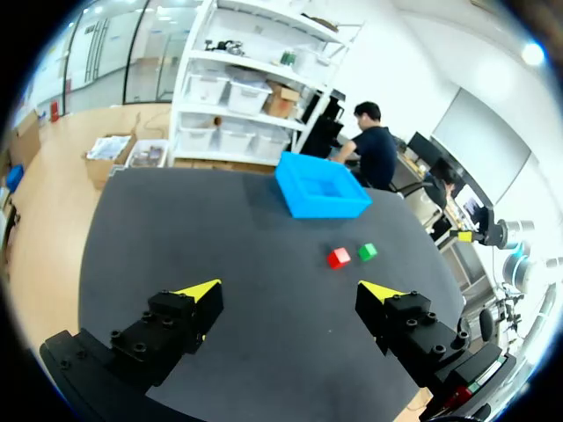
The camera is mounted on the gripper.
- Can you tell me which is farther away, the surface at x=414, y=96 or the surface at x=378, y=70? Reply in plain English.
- I think the surface at x=414, y=96.
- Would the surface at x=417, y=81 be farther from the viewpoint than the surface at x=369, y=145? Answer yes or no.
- yes
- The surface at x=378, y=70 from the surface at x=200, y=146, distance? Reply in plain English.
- Roughly 246 cm in a straight line.
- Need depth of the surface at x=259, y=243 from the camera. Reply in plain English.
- Close to 33 cm.
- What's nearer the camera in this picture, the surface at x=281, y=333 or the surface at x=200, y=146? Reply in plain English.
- The surface at x=281, y=333 is the nearer one.
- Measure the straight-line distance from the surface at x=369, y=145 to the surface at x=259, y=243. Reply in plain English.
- roughly 117 cm
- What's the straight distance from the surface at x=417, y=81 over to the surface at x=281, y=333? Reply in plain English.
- Around 350 cm.
